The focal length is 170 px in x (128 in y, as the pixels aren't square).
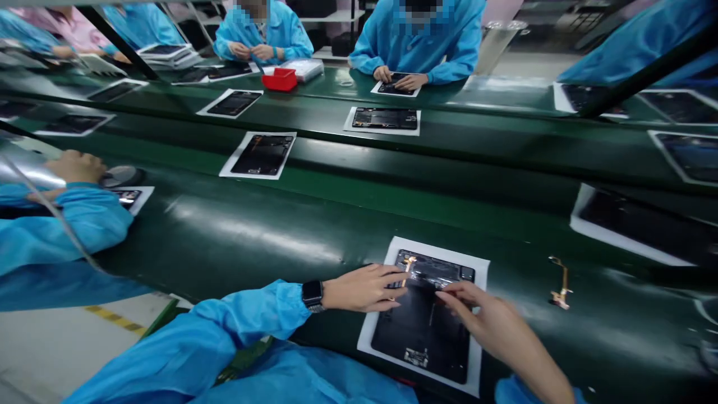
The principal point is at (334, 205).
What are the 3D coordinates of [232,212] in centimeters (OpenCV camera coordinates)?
(-28.0, 2.7, 47.9)

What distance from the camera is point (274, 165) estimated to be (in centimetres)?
56.0

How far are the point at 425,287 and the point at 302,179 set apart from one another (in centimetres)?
46.0

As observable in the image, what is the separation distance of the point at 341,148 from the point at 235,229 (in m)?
0.455

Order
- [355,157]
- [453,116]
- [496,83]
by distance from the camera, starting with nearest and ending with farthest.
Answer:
[355,157] → [453,116] → [496,83]

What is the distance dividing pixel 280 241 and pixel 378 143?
508 mm

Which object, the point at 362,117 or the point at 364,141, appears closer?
the point at 364,141

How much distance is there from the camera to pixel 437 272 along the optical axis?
0.367 meters

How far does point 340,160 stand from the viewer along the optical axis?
55.0 cm

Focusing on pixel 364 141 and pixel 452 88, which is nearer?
pixel 364 141

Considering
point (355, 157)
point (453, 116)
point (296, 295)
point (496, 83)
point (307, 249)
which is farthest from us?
point (496, 83)

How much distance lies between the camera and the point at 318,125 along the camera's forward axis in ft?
2.130

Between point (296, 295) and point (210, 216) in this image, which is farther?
point (210, 216)

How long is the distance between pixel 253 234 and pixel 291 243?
107mm

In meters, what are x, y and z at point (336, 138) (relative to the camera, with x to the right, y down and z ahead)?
(0.008, -0.313, 0.611)

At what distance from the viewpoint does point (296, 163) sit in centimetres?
55.9

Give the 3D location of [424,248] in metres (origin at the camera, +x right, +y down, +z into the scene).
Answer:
(0.202, 0.128, 0.388)

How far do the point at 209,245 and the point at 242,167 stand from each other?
326mm

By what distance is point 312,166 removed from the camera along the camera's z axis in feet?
1.786

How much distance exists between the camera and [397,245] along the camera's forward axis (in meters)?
0.396

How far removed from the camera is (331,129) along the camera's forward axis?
63.3cm

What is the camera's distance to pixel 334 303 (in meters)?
0.300

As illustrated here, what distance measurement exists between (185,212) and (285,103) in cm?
67.5
